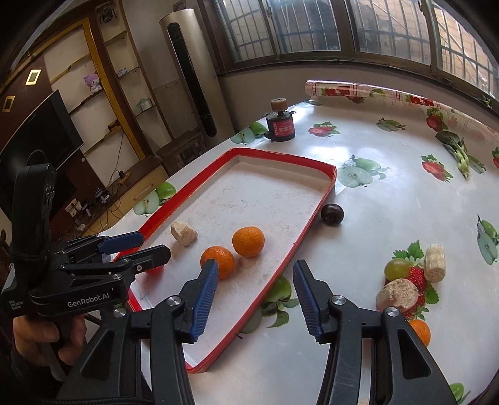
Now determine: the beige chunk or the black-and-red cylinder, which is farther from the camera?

the black-and-red cylinder

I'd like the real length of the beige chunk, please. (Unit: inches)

~1.5in

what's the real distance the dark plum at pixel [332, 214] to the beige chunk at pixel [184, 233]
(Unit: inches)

~7.2in

